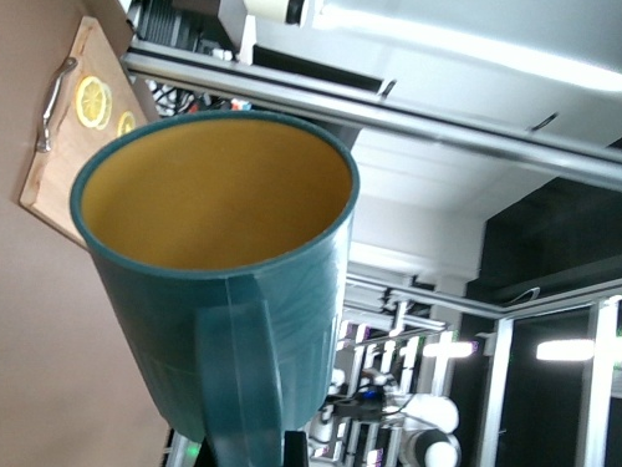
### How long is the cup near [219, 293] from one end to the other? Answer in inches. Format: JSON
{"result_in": 4.3}

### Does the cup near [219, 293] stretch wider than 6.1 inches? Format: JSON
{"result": false}

